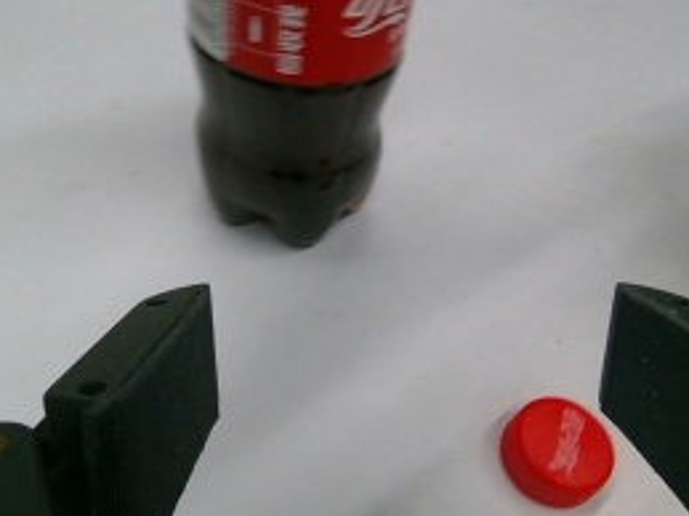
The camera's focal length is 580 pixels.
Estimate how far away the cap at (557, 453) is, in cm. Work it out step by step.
Physical size ≈ 2.9 cm
Edge pixels: (516, 412), (595, 491)
Size in pixels = √((595 − 516)² + (491 − 412)²) = 112 px
Distance = focal length × physical size ÷ size in pixels = 580 × 2.9 ÷ 112 = 15.0 cm
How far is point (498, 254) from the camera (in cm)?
22.0
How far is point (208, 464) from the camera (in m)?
0.153
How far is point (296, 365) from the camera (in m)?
0.176
